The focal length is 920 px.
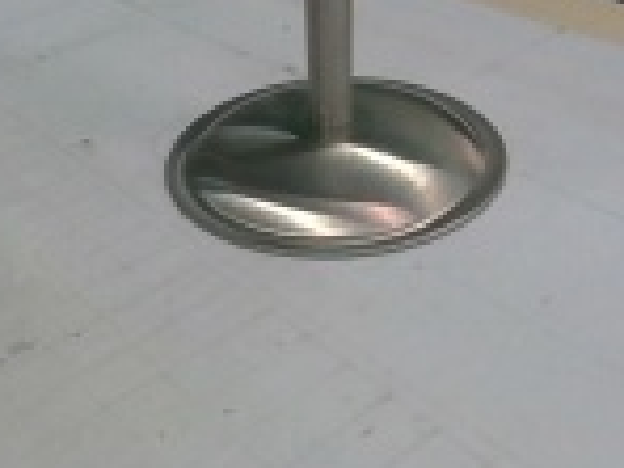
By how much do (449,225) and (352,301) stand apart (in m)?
0.057

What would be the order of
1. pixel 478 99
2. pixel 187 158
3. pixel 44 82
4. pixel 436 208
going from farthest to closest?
pixel 44 82, pixel 478 99, pixel 187 158, pixel 436 208

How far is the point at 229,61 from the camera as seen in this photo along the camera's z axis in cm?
50.5

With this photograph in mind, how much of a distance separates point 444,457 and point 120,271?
0.146 metres

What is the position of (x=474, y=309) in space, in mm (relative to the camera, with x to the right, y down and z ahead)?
(55, 26, 330)

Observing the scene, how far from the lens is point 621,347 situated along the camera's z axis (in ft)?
1.026

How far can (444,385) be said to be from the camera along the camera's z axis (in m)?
0.301

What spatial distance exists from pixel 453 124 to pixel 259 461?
8.03 inches

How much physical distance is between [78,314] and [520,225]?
6.83 inches

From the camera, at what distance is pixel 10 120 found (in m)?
0.461

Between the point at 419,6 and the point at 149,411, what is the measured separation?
33.8 cm

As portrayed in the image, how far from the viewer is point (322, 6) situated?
1.225 feet

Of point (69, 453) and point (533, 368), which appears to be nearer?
point (69, 453)

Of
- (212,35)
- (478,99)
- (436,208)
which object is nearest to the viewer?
(436,208)

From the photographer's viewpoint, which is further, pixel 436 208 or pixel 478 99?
pixel 478 99

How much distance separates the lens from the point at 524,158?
16.17 inches

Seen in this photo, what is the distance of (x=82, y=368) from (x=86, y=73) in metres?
0.241

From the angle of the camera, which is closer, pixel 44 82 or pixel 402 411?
pixel 402 411

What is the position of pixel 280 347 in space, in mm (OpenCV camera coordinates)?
(-12, 39, 317)

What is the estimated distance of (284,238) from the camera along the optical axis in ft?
1.188

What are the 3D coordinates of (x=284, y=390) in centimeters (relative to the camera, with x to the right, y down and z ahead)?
(-1.0, 5.1, 29.9)

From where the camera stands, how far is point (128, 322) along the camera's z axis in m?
0.330

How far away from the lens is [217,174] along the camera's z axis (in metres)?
0.401
